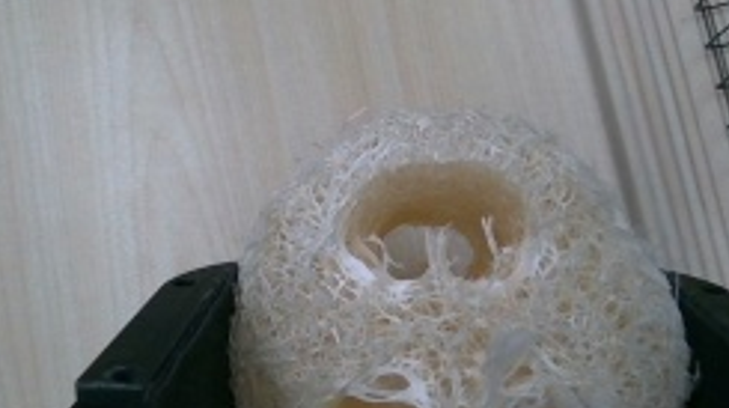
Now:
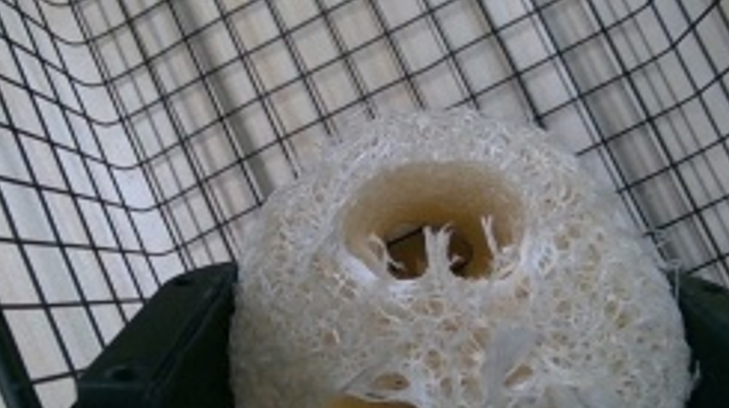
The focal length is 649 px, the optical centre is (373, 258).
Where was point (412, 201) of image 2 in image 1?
moved
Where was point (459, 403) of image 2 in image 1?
moved
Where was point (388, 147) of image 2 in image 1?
moved
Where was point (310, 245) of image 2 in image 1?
moved
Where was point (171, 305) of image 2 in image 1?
on the gripper
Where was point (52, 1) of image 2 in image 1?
out of view
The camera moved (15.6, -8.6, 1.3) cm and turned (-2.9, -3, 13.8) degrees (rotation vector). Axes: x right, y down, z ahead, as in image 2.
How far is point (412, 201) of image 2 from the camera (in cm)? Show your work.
In image 1: it moved, so can't triangulate
Estimated depth ≈ 7.5 cm
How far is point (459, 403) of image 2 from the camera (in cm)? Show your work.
In image 1: it moved, so can't triangulate
Estimated depth ≈ 6.9 cm
